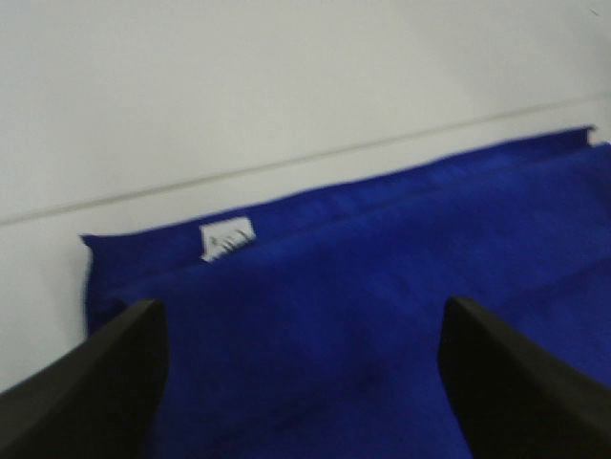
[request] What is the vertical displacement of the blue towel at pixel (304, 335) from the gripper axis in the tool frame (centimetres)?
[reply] Jog 6.3 cm down.
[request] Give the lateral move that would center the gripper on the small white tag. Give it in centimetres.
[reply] It comes to 4.0 cm to the left.
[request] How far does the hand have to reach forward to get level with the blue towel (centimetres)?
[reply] 8.7 cm more.
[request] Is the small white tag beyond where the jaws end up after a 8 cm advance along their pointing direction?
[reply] Yes
